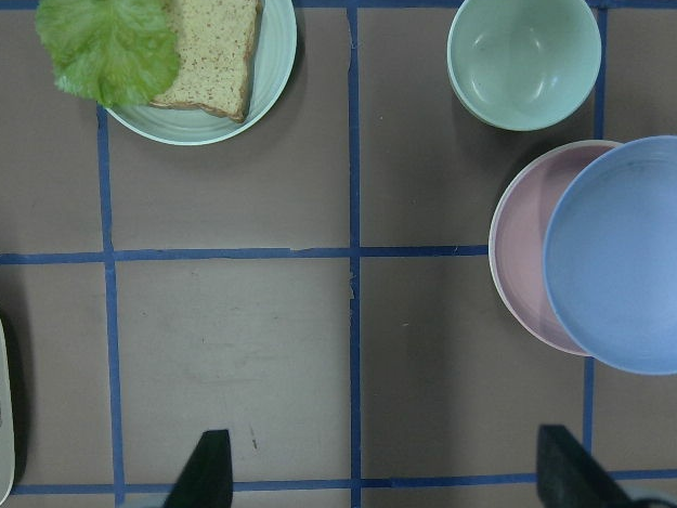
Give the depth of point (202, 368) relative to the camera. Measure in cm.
50.6
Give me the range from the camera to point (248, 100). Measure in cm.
47.8
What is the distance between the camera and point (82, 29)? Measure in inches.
17.4
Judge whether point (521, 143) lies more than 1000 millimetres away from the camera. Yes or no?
No
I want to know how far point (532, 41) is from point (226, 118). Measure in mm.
301
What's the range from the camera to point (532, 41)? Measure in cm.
48.2
